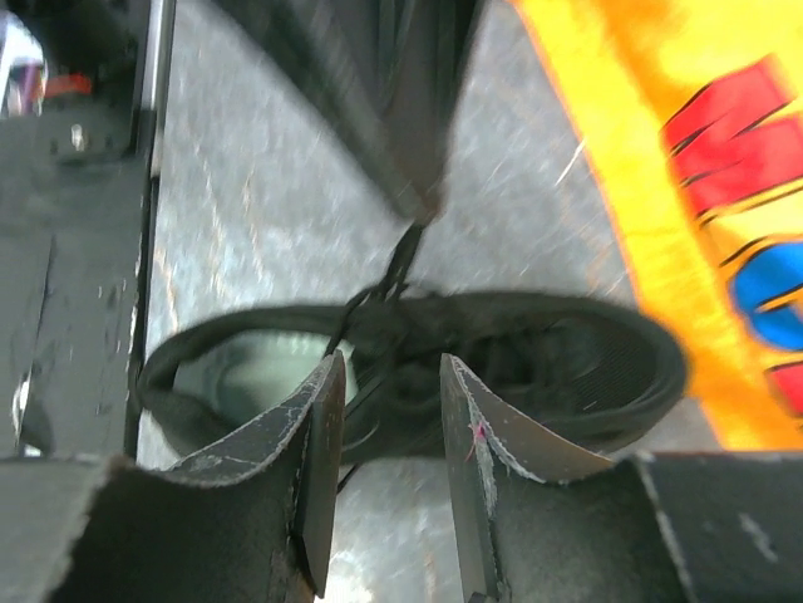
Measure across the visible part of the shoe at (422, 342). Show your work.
Physical size ≈ 24.6 cm
Edge pixels: (152, 356), (666, 331)
Apparent size = sqrt((666 - 152)^2 + (356 - 331)^2) = 515 px
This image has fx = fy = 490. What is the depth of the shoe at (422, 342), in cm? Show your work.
Distance = focal length * physical size / apparent size = 490 * 24.6 / 515 = 23.4 cm
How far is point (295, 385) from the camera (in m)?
0.253
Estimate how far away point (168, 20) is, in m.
0.421
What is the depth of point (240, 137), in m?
0.375
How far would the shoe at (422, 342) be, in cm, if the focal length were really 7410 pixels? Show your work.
Distance = focal length * physical size / apparent size = 7410 * 24.6 / 515 = 354.0 cm
